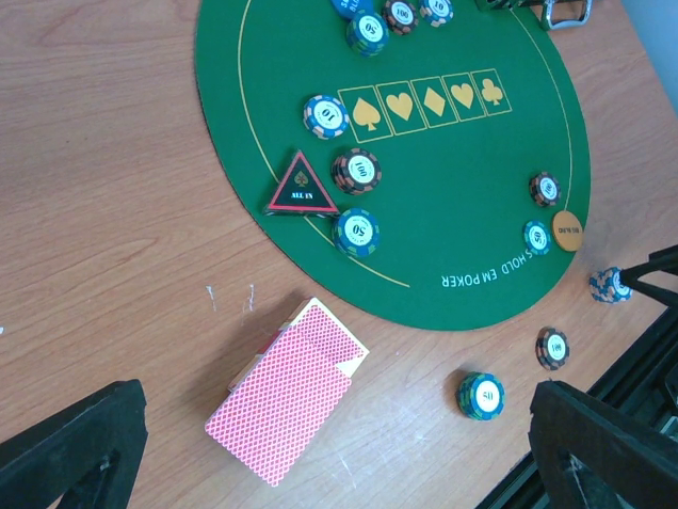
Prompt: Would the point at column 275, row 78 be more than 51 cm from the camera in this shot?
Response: No.

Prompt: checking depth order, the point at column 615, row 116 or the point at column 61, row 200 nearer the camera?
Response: point at column 61, row 200

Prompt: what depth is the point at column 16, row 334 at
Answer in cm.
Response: 25.9

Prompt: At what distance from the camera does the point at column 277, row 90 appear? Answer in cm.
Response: 37.1

